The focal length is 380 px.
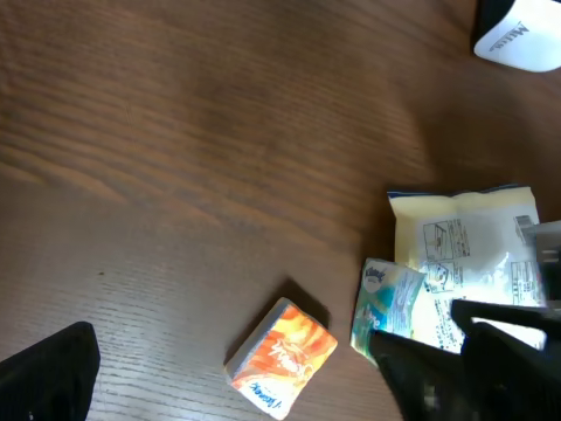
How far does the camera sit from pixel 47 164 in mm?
272

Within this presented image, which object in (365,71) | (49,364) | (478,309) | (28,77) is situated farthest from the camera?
(365,71)

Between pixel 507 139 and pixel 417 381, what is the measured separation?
0.871 feet

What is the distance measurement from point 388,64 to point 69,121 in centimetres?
26.0

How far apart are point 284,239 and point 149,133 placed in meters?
0.133

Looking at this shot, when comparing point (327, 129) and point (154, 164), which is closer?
point (154, 164)

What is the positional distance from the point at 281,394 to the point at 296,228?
4.92 inches

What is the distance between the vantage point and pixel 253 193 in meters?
0.302

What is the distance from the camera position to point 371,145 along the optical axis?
0.322 meters

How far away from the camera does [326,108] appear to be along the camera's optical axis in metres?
0.315

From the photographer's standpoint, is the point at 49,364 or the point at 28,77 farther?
the point at 28,77

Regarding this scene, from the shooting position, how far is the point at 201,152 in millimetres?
294

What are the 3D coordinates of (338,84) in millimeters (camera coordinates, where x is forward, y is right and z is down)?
(317, 48, -105)

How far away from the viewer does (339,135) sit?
1.039 ft

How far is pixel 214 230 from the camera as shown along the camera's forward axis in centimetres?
29.6

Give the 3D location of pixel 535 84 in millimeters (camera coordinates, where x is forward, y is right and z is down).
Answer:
(356, 241, -118)

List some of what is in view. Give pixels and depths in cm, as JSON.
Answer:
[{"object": "green packet", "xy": [392, 297], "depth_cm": 27.0}, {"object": "orange box", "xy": [283, 358], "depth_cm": 27.4}, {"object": "scanner", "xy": [539, 28], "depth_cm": 29.7}, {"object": "pouch", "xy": [462, 234], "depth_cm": 29.4}]

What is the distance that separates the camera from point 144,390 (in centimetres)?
28.5
